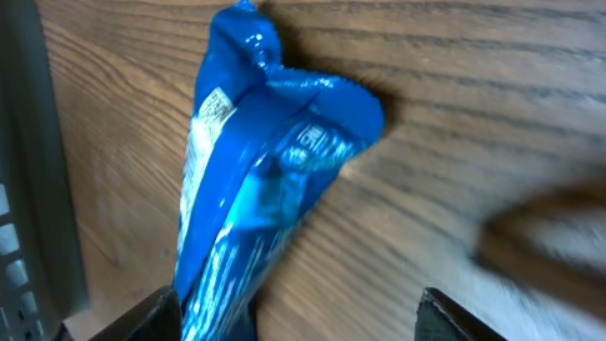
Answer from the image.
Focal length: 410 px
Estimate the distance between the camera and the spot at 39,300. Measure in centimetres.
35.8cm
Estimate the distance between the camera and the spot at 216,75. Measure in centimetres.
11.1cm
Estimate the distance between the camera and the spot at 524,98. Measure in centimetres.
8.6cm
Estimate the distance between the camera and the spot at 570,189. Measure in centimetres.
8.5cm
Estimate the distance between the camera and the spot at 6,160. Measure in centimetres.
29.5cm
Estimate the distance between the camera and the spot at 431,200. Measure in centimetres.
10.8cm
